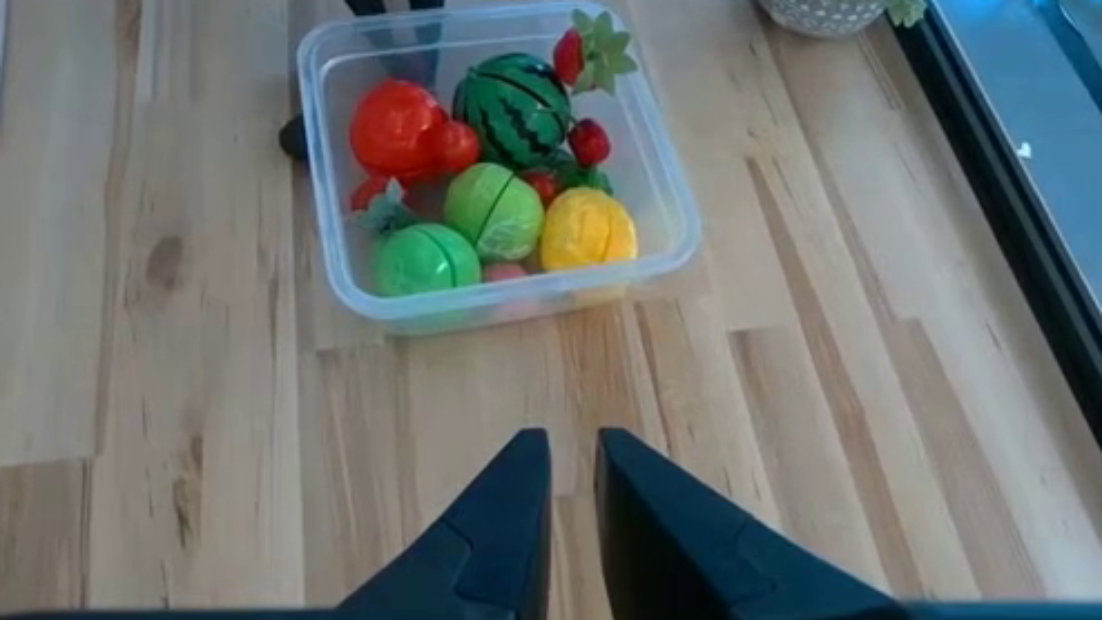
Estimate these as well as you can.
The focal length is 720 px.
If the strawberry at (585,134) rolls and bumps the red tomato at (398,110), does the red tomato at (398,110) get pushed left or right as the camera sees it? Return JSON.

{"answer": "left"}

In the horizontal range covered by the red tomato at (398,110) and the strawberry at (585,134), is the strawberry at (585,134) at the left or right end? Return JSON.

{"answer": "right"}

